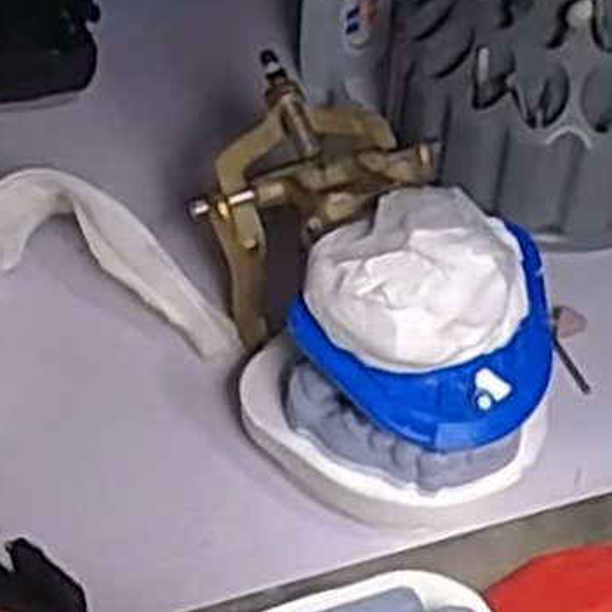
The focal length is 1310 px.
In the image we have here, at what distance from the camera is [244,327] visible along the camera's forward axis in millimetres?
380

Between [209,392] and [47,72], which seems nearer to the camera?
[209,392]

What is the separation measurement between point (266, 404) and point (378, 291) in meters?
0.062

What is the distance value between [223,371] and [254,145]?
0.216ft

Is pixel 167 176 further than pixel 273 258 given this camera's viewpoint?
Yes

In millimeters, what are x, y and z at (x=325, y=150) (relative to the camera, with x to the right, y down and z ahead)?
(5, -43, 366)

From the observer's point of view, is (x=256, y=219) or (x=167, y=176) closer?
(x=256, y=219)

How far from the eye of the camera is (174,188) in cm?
43.6

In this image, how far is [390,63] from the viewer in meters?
0.472

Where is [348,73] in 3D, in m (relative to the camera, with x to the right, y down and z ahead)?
(0.015, -0.082, 0.474)

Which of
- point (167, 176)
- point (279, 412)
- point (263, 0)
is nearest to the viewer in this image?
point (279, 412)

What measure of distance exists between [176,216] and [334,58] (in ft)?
0.291

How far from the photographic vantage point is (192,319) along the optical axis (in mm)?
381

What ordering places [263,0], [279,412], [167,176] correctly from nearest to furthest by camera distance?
[279,412], [167,176], [263,0]

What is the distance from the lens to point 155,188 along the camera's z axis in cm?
43.4

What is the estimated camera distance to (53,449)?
0.376 m

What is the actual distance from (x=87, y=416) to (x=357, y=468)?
3.62 inches

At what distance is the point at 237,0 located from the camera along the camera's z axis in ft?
1.698

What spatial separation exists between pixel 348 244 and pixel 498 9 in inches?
7.15

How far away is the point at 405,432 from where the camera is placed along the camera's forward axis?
0.315 m

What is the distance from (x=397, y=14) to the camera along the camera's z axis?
46.0 cm

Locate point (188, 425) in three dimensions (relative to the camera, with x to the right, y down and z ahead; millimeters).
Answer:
(-34, 34, 375)
